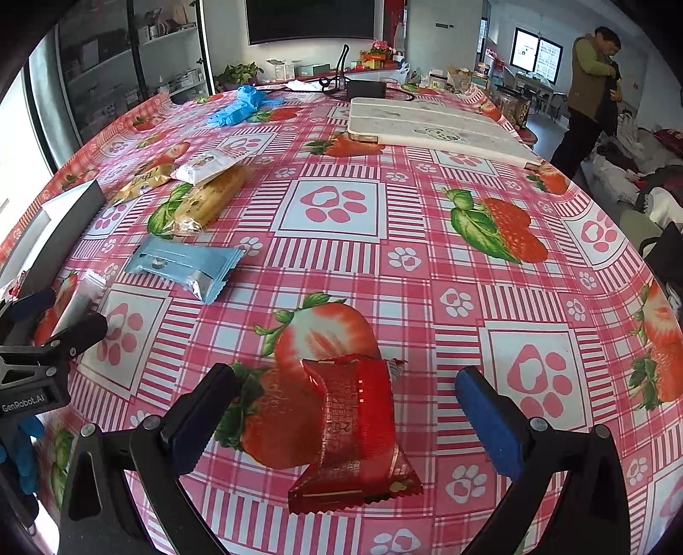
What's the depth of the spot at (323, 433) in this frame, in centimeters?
around 7.5 centimetres
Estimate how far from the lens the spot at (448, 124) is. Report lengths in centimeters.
around 28.1 centimetres
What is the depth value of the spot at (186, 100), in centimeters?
around 114.7 centimetres
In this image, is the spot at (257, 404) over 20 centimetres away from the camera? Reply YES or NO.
NO
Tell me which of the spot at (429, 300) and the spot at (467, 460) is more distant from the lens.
the spot at (429, 300)
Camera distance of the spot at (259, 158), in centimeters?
around 23.4 centimetres
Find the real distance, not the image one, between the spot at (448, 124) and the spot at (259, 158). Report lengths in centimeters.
around 24.7 centimetres
